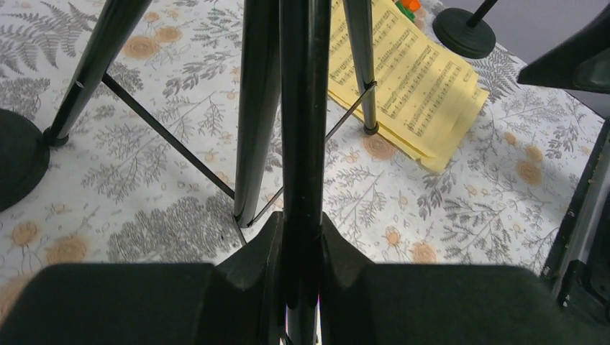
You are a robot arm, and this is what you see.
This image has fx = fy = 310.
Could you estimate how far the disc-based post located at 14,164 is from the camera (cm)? 26.7 cm
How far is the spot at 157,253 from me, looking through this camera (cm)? 27.1 cm
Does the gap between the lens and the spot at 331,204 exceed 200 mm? yes
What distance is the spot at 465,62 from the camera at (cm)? 49.3 cm
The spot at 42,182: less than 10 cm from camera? no
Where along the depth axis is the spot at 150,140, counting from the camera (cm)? 32.0 cm
